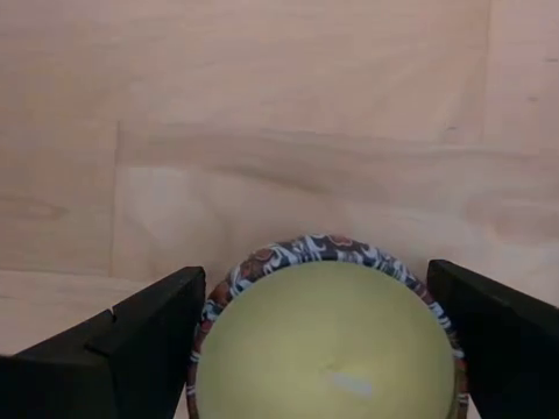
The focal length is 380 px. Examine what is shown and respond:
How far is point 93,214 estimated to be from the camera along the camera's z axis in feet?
0.383

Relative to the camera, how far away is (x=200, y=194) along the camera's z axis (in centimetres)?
11.6

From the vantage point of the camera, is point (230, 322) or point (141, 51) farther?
point (141, 51)

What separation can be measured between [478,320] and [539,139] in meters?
0.068

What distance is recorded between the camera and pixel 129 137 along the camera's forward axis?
4.60 inches

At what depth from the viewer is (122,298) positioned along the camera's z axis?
0.117 m

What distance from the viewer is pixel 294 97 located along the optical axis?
0.381 feet

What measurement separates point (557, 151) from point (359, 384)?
9.6 cm

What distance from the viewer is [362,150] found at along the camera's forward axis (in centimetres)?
11.6

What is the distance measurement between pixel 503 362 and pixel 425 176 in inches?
2.29

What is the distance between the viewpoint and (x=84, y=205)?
117mm

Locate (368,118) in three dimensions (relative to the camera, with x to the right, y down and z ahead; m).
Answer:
(0.027, -0.028, 0.116)

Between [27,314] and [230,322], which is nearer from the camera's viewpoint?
[230,322]

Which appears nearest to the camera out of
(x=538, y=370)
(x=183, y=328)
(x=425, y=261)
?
(x=538, y=370)

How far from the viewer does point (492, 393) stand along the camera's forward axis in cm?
7.8

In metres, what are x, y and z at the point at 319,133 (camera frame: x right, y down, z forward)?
(0.012, -0.024, 0.116)

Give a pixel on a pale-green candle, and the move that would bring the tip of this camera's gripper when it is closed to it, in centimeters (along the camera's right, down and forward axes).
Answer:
(326, 342), offset (-0.1, 0.9, -3.0)

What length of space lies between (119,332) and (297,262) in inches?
1.41
